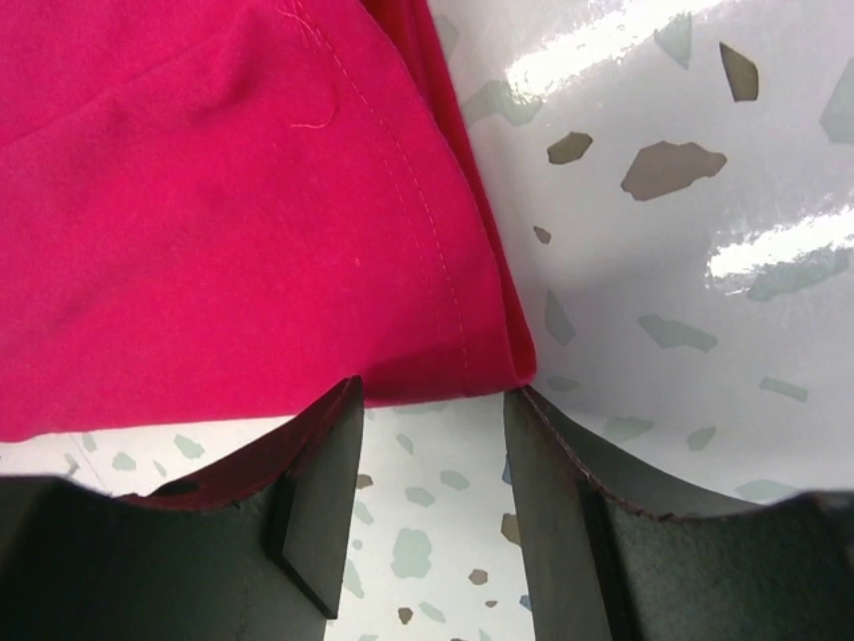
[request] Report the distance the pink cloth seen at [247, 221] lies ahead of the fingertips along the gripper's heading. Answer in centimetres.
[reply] About 4.1cm along the axis.
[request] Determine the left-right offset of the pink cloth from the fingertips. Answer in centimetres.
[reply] From here, 5.5cm to the left.
